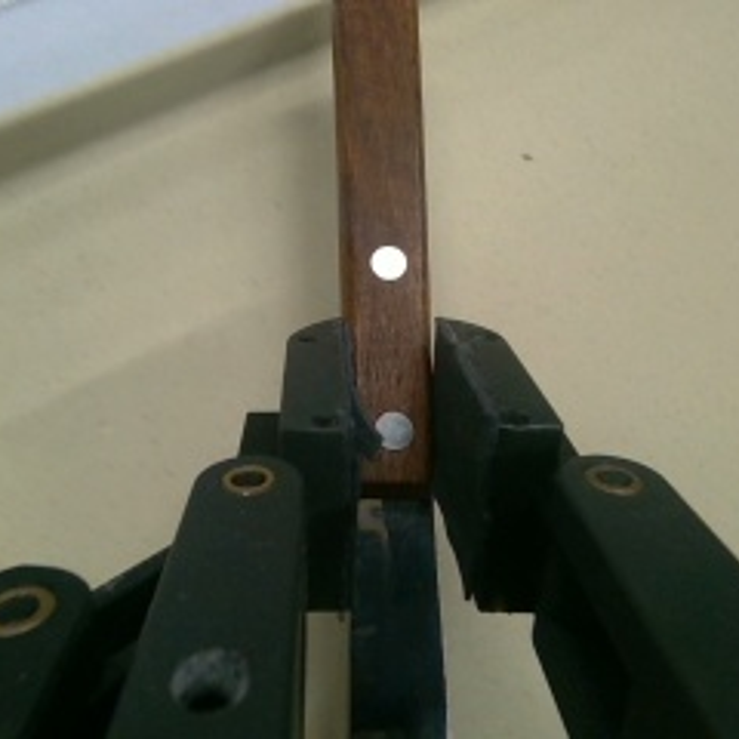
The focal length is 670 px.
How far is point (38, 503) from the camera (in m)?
0.11
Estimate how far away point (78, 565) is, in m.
0.11
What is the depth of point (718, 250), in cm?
16.2
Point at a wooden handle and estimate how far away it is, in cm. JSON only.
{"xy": [380, 149], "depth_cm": 10.1}
